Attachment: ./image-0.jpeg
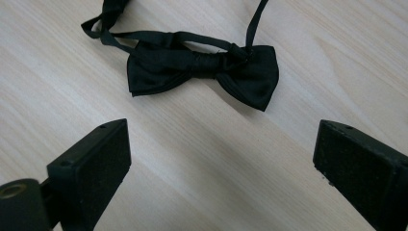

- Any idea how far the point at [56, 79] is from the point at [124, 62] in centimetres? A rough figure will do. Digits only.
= 5
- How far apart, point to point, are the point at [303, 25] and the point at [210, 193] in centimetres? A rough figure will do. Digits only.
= 14
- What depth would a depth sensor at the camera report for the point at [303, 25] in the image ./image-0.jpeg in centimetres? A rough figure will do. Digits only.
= 15
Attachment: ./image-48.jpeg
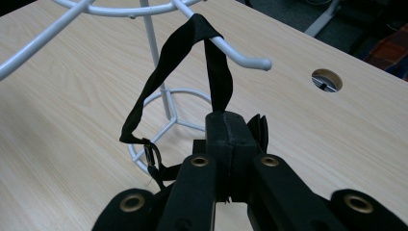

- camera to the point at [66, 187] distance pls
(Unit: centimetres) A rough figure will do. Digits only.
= 25
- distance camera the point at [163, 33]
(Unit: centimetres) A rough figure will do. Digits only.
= 39
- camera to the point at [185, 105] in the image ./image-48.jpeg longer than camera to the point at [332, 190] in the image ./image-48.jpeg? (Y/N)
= Y.
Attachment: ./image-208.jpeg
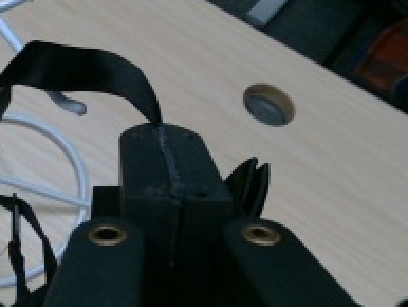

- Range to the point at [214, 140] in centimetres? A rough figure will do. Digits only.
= 40
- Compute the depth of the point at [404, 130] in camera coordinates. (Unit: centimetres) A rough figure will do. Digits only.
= 47
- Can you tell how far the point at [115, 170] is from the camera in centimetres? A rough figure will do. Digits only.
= 35
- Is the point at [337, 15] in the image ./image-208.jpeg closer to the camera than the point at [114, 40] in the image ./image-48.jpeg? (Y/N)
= N.
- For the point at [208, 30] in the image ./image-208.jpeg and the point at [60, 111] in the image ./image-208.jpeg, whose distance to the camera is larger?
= point at [208, 30] in the image ./image-208.jpeg
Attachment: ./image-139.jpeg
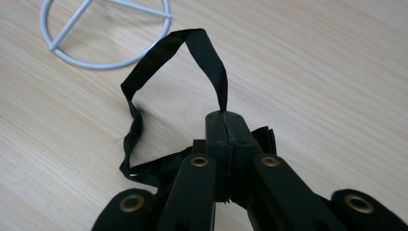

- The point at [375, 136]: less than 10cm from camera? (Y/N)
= N.
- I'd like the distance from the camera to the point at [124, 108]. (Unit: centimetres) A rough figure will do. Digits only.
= 20
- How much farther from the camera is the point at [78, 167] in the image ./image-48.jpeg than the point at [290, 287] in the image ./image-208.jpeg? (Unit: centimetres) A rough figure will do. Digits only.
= 20
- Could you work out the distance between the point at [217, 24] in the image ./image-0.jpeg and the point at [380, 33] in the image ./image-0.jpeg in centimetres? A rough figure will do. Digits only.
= 12
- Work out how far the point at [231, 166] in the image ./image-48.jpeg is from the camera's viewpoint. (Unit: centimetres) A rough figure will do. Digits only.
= 8
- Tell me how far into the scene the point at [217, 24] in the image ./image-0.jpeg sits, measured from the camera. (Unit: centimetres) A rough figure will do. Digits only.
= 15
